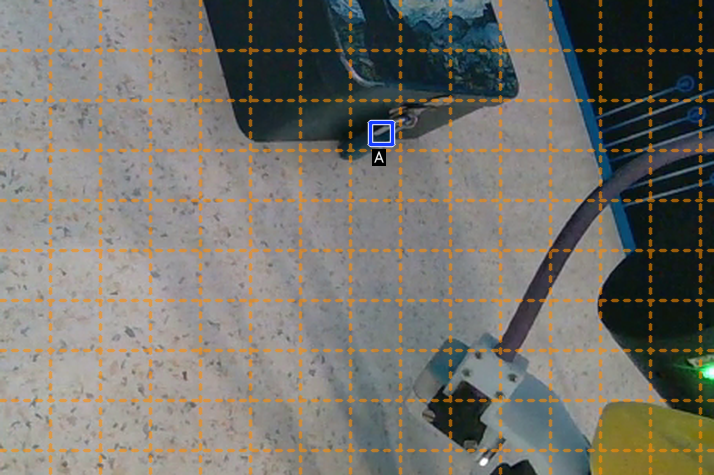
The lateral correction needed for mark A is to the right.
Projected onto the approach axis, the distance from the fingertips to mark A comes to 25.6 centimetres.
